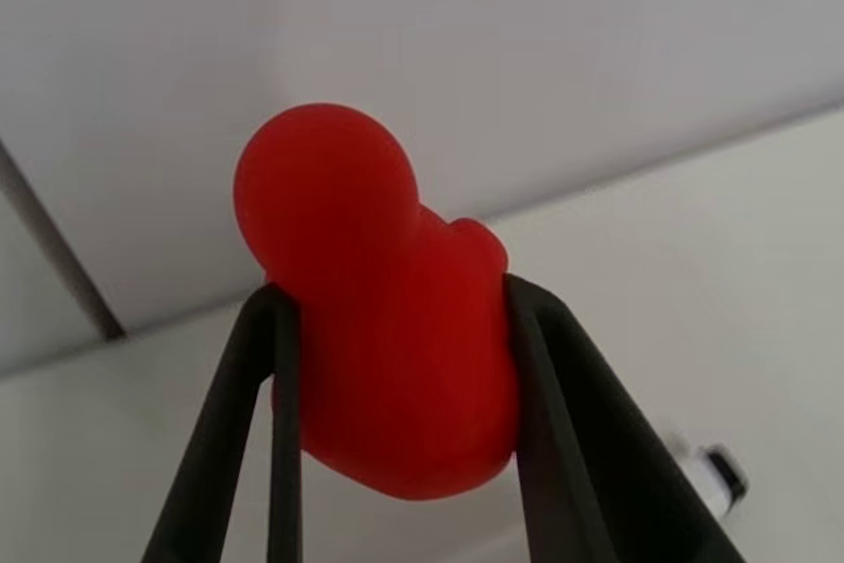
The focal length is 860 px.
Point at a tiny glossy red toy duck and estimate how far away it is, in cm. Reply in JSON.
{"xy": [391, 315], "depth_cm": 11.4}
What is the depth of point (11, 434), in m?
0.219
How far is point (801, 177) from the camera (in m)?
0.233
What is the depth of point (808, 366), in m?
0.205
